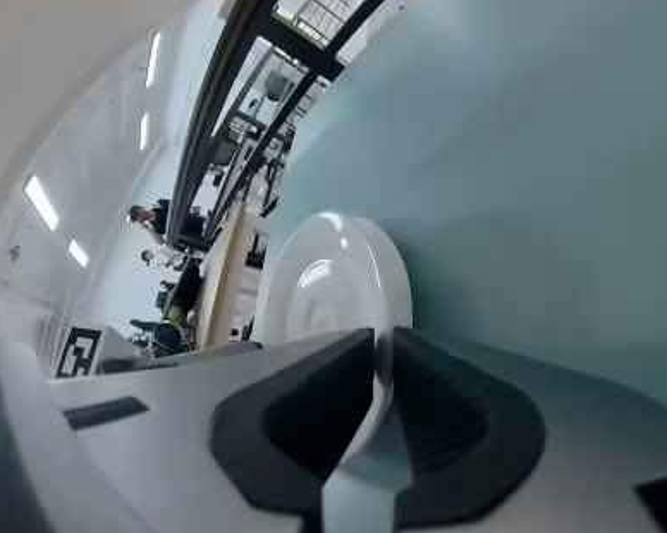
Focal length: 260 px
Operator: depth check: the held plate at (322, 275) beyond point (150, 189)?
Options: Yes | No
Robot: No
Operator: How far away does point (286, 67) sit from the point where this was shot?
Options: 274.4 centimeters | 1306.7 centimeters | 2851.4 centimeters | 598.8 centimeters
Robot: 274.4 centimeters
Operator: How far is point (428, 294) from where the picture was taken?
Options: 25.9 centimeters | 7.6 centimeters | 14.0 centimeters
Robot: 14.0 centimeters
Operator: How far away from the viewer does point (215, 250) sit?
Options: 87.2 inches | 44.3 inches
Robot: 44.3 inches
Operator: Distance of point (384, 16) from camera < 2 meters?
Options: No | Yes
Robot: No
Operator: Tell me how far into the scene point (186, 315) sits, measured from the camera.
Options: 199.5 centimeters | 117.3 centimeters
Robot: 117.3 centimeters
